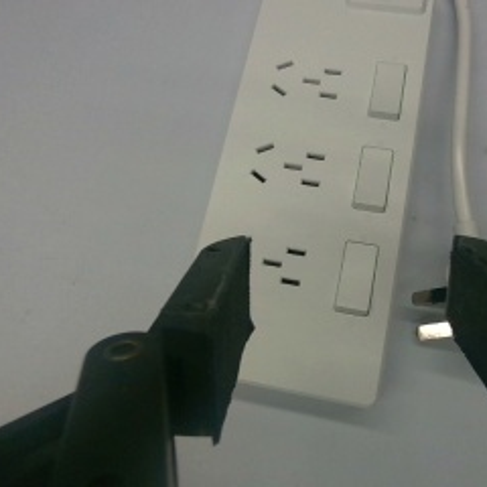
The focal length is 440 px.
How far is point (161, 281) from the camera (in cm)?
21.2
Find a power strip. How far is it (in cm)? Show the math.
Position in the image: (311, 179)
Edge pixels: (215, 178), (406, 204)
Size in the image = √((406 − 215)² + (204 − 178)²) = 193 px
Physical size ≈ 8.4 cm
Distance from the camera = focal length × physical size ÷ size in the image = 440 × 8.4 ÷ 193 = 19.2 cm
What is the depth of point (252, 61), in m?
0.211
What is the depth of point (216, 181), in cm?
19.7
